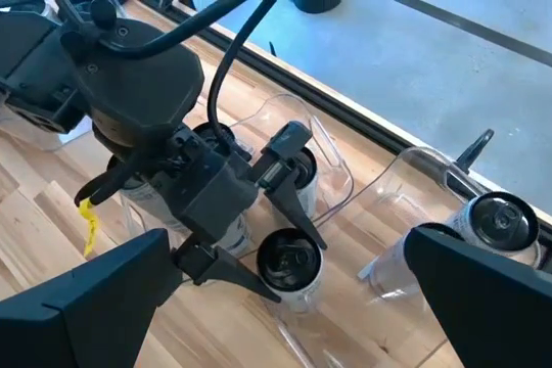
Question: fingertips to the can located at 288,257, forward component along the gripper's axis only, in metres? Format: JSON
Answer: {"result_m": 0.14}

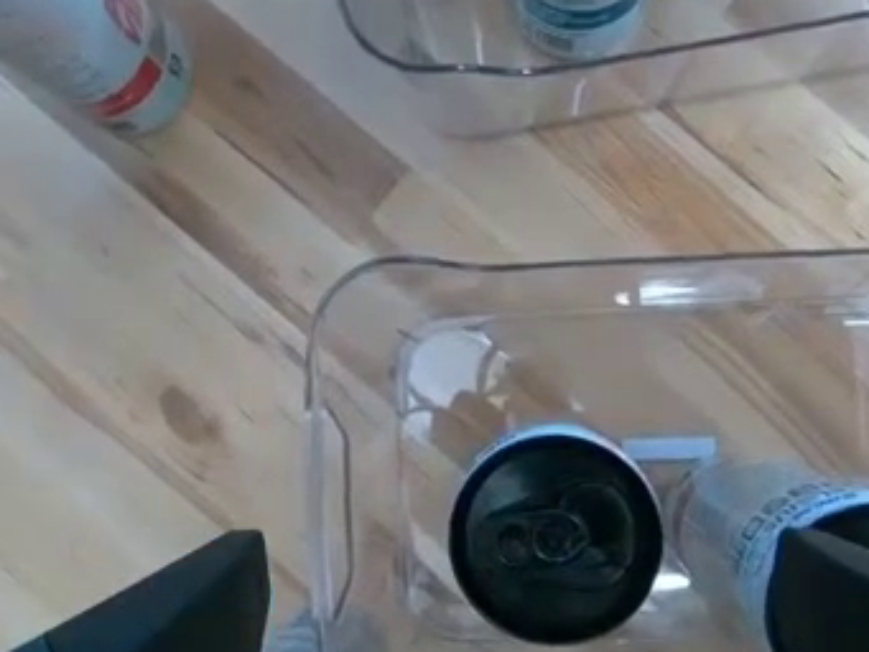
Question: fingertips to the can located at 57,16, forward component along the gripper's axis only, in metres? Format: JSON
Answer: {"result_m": 0.21}

